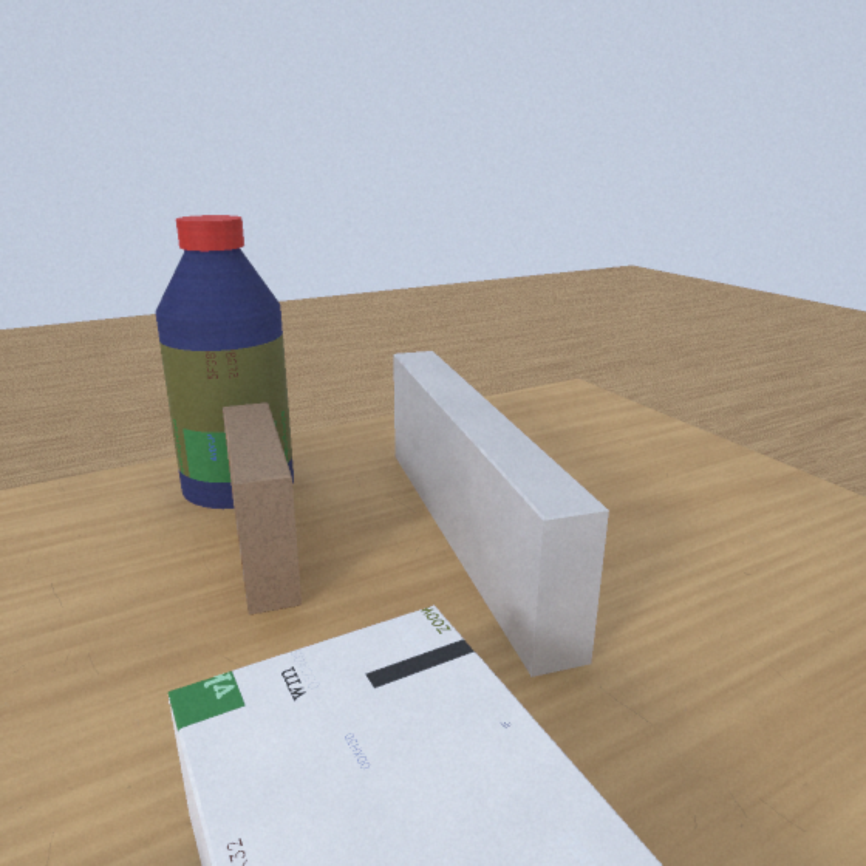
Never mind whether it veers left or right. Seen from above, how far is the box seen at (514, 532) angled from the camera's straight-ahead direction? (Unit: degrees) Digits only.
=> 17
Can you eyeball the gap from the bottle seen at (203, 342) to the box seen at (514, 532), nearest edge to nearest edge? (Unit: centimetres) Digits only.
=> 6
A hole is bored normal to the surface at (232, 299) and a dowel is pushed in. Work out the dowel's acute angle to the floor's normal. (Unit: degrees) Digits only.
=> 59
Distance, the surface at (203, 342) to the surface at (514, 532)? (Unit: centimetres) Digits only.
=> 17
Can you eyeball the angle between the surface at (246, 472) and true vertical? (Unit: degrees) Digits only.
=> 89
